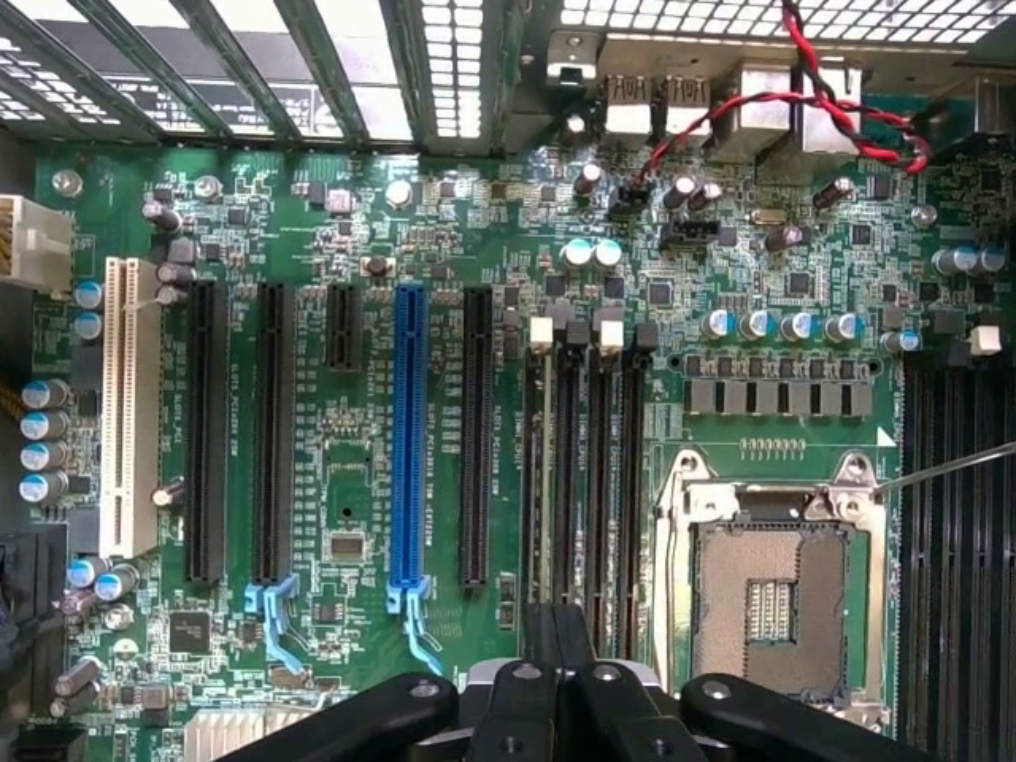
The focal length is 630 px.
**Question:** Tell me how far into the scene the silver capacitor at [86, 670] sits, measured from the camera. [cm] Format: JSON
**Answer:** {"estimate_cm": 18.8}

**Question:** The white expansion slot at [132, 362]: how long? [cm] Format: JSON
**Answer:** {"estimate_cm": 8.5}

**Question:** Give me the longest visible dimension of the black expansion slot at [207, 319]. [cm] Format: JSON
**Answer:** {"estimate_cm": 9.0}

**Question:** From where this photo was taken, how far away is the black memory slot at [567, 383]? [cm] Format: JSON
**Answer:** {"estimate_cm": 19.8}

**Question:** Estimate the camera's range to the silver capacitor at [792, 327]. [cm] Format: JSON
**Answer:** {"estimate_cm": 19.6}

